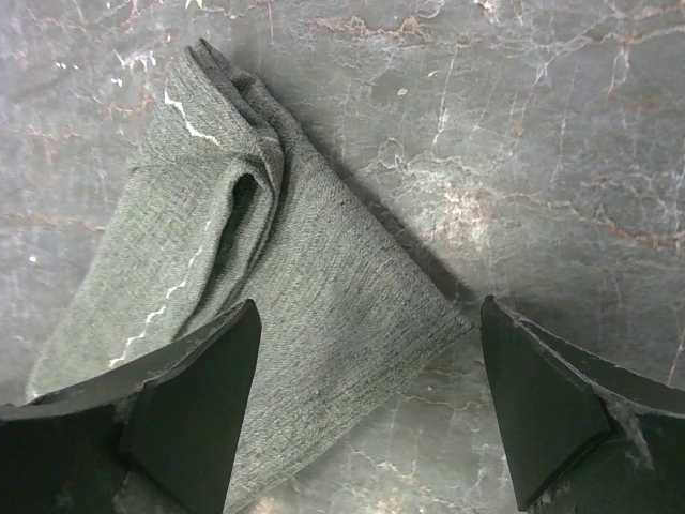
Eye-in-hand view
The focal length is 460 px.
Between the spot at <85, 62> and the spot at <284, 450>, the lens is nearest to the spot at <284, 450>.
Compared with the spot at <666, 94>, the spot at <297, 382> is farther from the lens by 2.6 inches.
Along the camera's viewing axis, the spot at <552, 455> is 3.5 inches out.
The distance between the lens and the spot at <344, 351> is 6.8 inches.
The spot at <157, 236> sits 8.9 inches from the camera.
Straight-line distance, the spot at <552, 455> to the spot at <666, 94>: 3.9 inches.
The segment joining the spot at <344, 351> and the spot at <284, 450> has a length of 1.8 inches.
